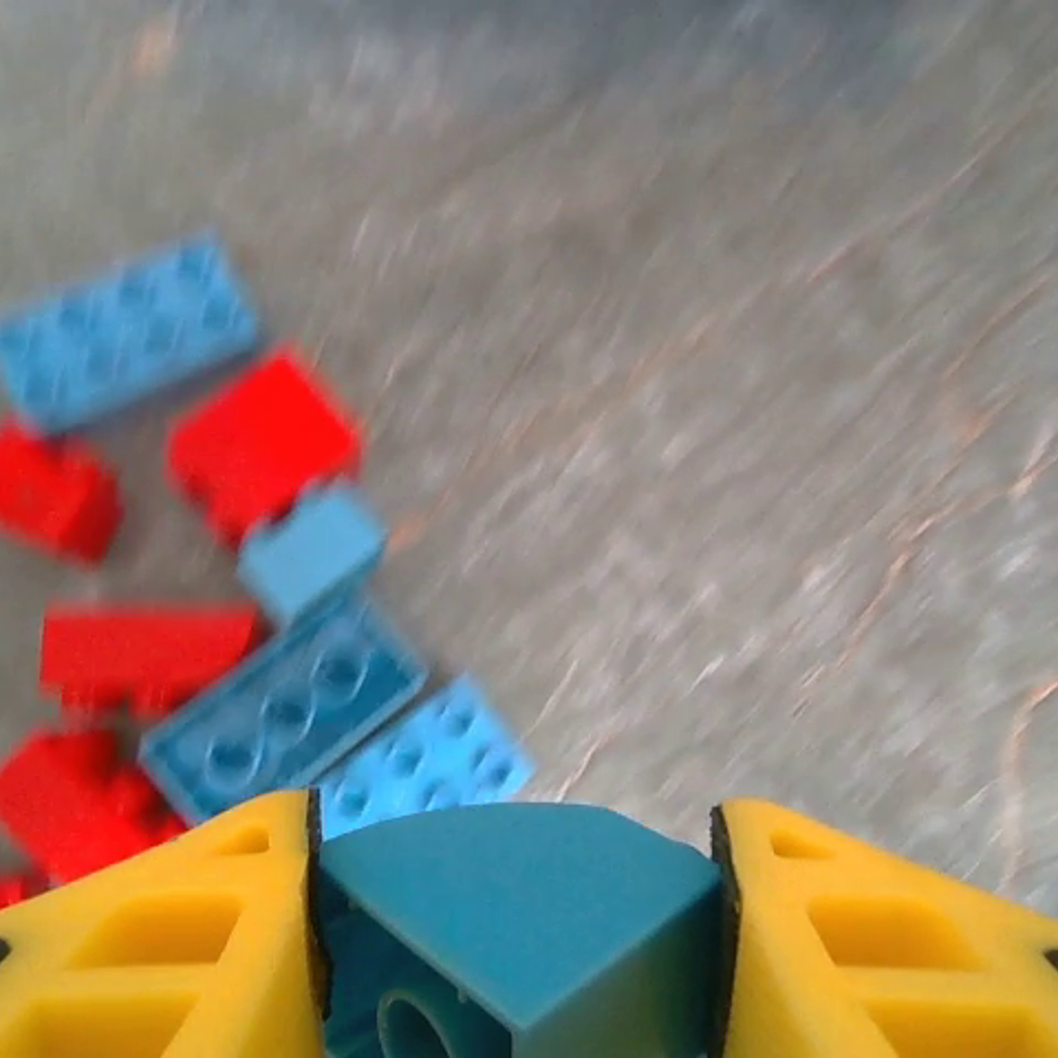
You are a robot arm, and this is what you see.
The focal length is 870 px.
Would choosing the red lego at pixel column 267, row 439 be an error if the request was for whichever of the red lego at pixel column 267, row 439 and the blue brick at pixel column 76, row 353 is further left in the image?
yes
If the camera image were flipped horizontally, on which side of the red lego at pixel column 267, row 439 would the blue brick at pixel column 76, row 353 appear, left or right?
right
